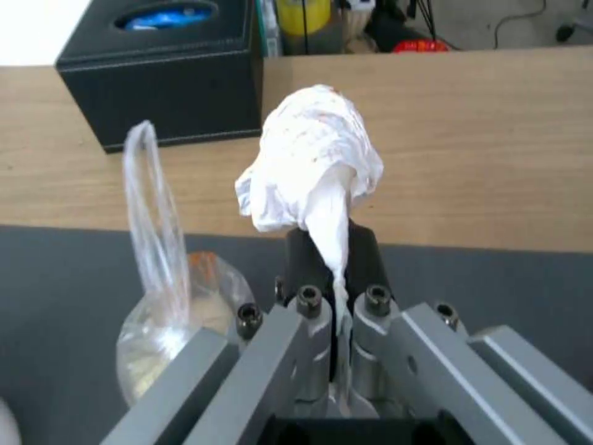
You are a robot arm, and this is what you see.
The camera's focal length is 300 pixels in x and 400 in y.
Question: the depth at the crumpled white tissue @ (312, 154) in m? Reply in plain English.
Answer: Around 0.115 m.

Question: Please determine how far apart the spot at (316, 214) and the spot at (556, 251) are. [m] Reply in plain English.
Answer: Around 0.279 m, point to point.

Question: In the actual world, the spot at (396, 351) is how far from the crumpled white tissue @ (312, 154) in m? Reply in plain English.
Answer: It's about 0.060 m.

